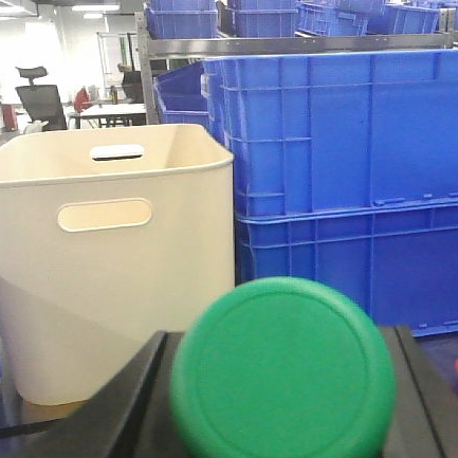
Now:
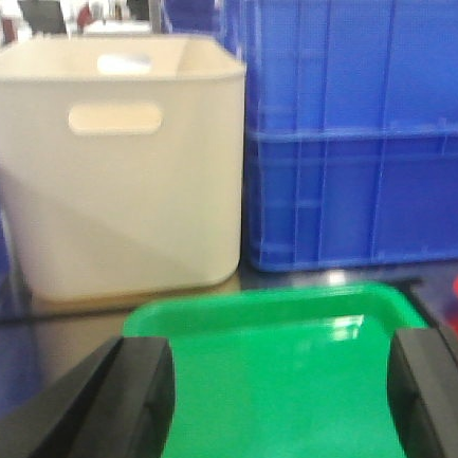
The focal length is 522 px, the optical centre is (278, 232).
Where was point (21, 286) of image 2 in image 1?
[11, 392]
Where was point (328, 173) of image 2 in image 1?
[320, 253]
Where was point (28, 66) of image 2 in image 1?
[20, 164]
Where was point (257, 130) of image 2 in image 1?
[246, 215]
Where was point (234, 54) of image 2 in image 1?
[221, 142]
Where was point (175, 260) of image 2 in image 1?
hidden
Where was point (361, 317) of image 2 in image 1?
hidden
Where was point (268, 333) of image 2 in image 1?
hidden
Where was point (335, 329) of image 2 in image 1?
hidden
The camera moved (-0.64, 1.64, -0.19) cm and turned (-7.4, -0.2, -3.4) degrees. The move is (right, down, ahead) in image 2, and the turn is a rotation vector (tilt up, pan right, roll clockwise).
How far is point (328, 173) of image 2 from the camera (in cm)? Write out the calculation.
In image 1: (320, 253)
Lens distortion: small
With the camera's turn undone = (320, 253) rotated by (7.4, 0.2, 3.4) degrees = (323, 188)
Disparity in y = 188 - 173 = 15 px
Pixels from centre = 188 - 232 = -44 px
Depth = (focal length * move down - pixels from centre * move ahead) / disparity = (522 * 1.64 - (-44) * (-0.19)) / 15 = (856.08 - 8.36) / 15 = 847.72 / 15 = 56.5 cm
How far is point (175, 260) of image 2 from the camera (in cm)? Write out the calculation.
In image 1: hidden, so can't triangulate
Depth ~ 53.8 cm
